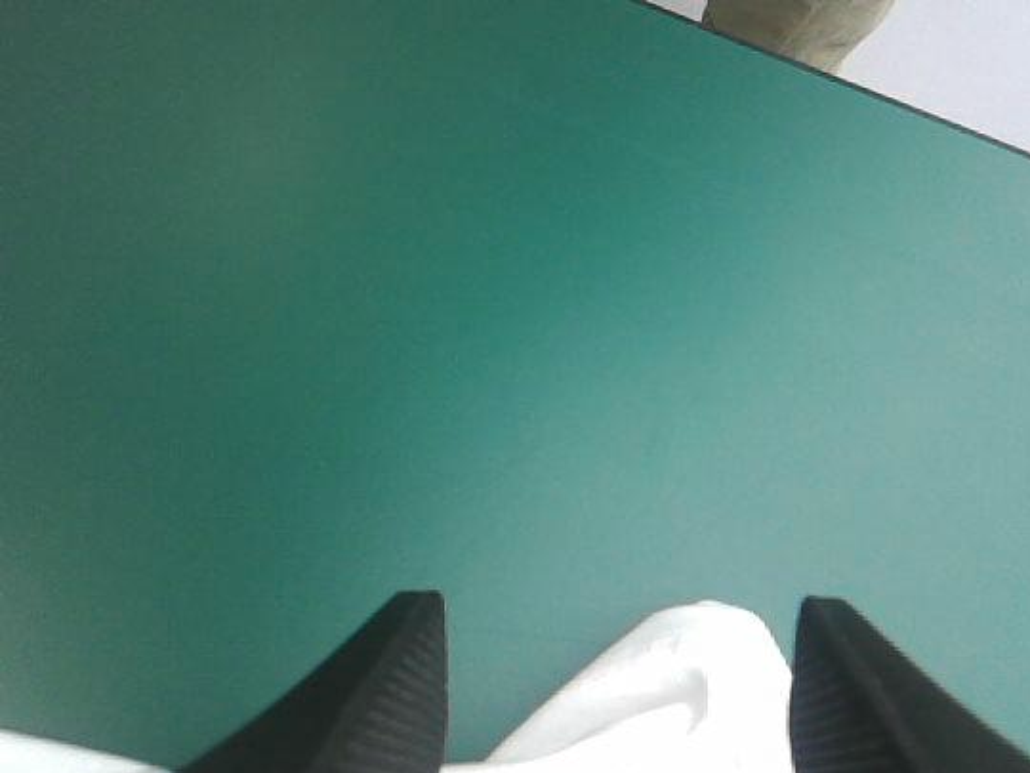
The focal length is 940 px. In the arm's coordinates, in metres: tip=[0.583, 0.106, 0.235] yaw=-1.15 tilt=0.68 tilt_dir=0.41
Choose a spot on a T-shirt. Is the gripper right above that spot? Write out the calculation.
T-shirt: pixel (649, 766)
Going straight down, the gripper lands at: (604, 694)
Gap right in the picture ≈ 0.013 m
Gap up in the picture ≈ -0.019 m
Picture right, in the arm's axes = (cos(yaw), sin(yaw)) = (cos(-1.15), sin(-1.15)) = (0.408, -0.913)
Picture up, in the arm's axes = (-sin(yaw), cos(yaw)) = (0.913, 0.408)
Move = gap right * picture right + gap up * picture up = 0.013 * (0.408, -0.913) + (-0.019) * (0.913, 0.408) = (-0.012, -0.020) m
Target = tip + move = (0.583, 0.106) + (-0.012, -0.020) = (0.571, 0.086) m
Length of the move = sqrt((-0.012)^2 + (-0.020)^2) = 0.023 m
Lined up (within 0.02 m)? 0.023 >= 0.02, so no
